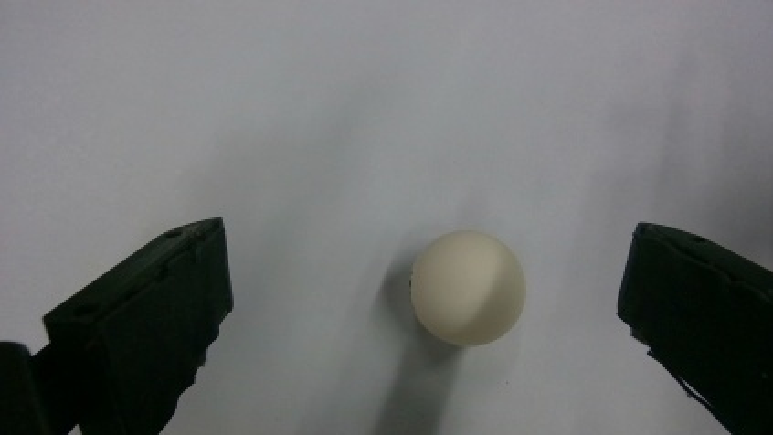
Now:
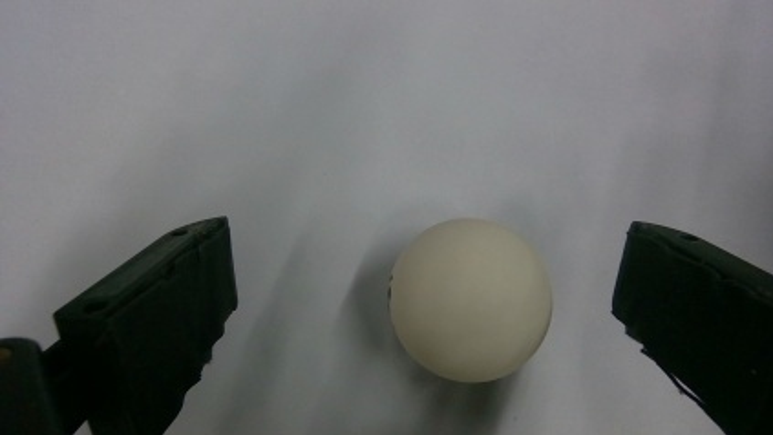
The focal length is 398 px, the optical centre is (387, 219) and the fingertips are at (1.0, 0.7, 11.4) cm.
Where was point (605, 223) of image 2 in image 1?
[578, 237]
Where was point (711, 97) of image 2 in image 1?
[664, 137]
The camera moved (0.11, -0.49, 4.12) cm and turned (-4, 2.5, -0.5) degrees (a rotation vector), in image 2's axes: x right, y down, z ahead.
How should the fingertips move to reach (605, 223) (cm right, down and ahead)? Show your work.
Match in image 1: (578, 237)
Lens distortion: small
Corrected for the turn = (578, 237) rotated by (4, -2.5, 0.5) degrees = (557, 211)
Shift in x = 557 - 605 = -48 px
Pixels from centre = 557 - 387 = 170 px
Depth = (focal length · move right - pixels from centre · move ahead) / shift = (398 · 0.11 - 170 · 4.12) / (-48) = (43.78 - 700.4) / (-48) = -656.62 / (-48) = 13.7 cm
Right of the camera = (x - centre x) · depth / focal length = (605 - 387) · 13.7 / 398 = 7.5 cm
Down from the camera = (y - centre y) · depth / focal length = (223 - 219) · 13.7 / 398 = 0.1 cm
From the fingertips = (right, down, depth) - fingertips = (7.5, 0.1, 13.7) - (1.0, 0.7, 11.4) = (6.5, -0.6, 2.3) cm
Between the fingers? no
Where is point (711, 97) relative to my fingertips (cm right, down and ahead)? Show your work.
Match in image 1: (664, 137)
Lens distortion: small
Corrected for the turn = (664, 137) rotated by (4, -2.5, 0.5) degrees = (644, 113)
Shift in x = 644 - 711 = -67 px
Pixels from centre = 644 - 387 = 257 px
Depth = (focal length · move right - pixels from centre · move ahead) / shift = (398 · 0.11 - 257 · 4.12) / (-67) = (43.78 - 1058.84) / (-67) = -1015.06 / (-67) = 15.2 cm
Right of the camera = (x - centre x) · depth / focal length = (711 - 387) · 15.2 / 398 = 12.4 cm
Down from the camera = (y - centre y) · depth / focal length = (97 - 219) · 15.2 / 398 = -4.7 cm
From the fingertips = (right, down, depth) - fingertips = (12.4, -4.7, 15.2) - (1.0, 0.7, 11.4) = (11.4, -5.4, 3.8) cm
Between the fingers? no
